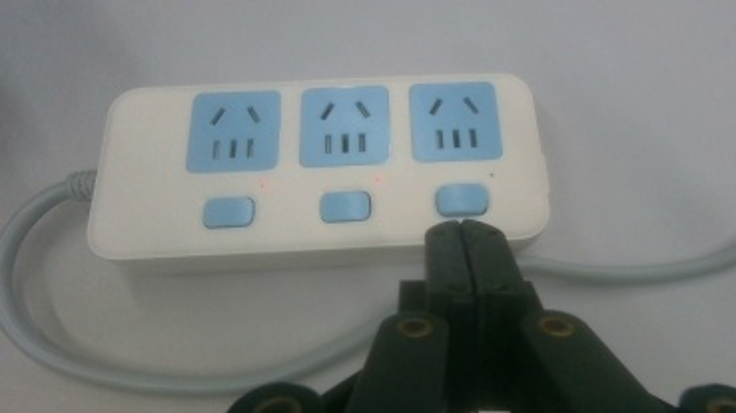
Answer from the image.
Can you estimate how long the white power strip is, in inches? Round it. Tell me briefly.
around 7 inches
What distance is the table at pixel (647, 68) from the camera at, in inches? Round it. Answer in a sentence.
I'd say 8 inches.
